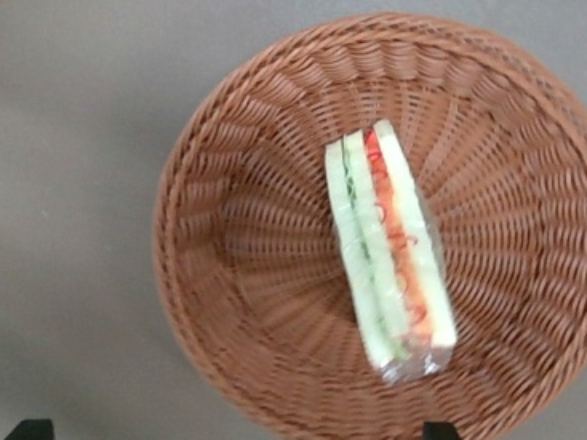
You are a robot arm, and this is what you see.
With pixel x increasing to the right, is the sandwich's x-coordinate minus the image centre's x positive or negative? positive
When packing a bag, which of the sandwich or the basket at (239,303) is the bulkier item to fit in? the basket
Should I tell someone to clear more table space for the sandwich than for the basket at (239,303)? no
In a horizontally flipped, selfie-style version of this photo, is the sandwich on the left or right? left
